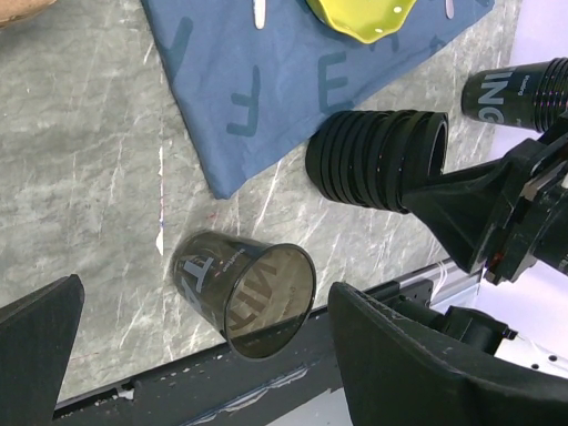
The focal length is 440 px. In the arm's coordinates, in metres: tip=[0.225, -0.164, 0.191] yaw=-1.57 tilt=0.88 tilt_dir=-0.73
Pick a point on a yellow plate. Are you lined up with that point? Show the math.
Yellow plate: pixel (366, 2)
Spot straight below the gripper: (40, 202)
Error right in the image ≈ 0.307 m
Error up in the image ≈ 0.163 m
Image right, in the arm's axes = (cos(yaw), sin(yaw)) = (cos(-1.57), sin(-1.57)) = (0.001, -1.000)
Image up, in the arm's axes = (-sin(yaw), cos(yaw)) = (1.000, 0.001)
Move = error right × image right + error up × image up = 0.307 × (0.001, -1.000) + 0.163 × (1.000, 0.001) = (0.163, -0.307) m
New position = tip + move = (0.225, -0.164) + (0.163, -0.307) = (0.388, -0.471) m
Distance to move = √(0.163² + (-0.307)²) = 0.348 m
Lined up (within 0.02 m)? 0.348 ≥ 0.02, so no
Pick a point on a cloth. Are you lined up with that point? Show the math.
Cloth: pixel (255, 91)
Spot straight below the gripper: (40, 202)
Error right in the image ≈ 0.174 m
Error up in the image ≈ 0.076 m
Image right, in the arm's axes = (cos(yaw), sin(yaw)) = (cos(-1.57), sin(-1.57)) = (0.001, -1.000)
Image up, in the arm's axes = (-sin(yaw), cos(yaw)) = (1.000, 0.001)
Move = error right × image right + error up × image up = 0.174 × (0.001, -1.000) + 0.076 × (1.000, 0.001) = (0.076, -0.174) m
New position = tip + move = (0.225, -0.164) + (0.076, -0.174) = (0.301, -0.338) m
Distance to move = √(0.076² + (-0.174)²) = 0.190 m
Lined up (within 0.02 m)? 0.190 ≥ 0.02, so no
